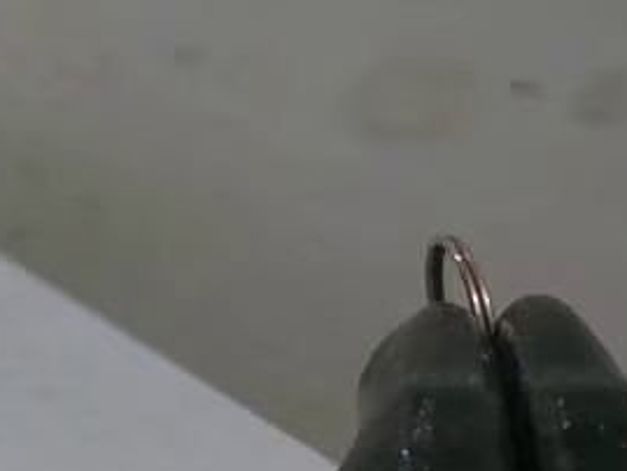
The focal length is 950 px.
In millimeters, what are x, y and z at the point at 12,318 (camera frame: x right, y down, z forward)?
(-140, 39, 460)

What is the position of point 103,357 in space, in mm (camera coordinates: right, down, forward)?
(-92, 54, 432)

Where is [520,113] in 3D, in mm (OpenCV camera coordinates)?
(96, -57, 441)

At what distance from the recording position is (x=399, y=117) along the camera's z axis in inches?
19.33

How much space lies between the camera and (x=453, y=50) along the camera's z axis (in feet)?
1.520

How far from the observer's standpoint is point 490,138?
454 mm

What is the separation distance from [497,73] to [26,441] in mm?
259

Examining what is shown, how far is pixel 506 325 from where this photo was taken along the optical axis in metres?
0.090

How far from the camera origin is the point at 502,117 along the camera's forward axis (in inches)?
17.65

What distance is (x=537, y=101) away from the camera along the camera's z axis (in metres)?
0.434

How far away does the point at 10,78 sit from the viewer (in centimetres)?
83.2

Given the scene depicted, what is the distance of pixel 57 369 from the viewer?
41.5 cm

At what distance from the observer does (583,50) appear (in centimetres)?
41.4

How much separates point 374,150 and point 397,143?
0.017m
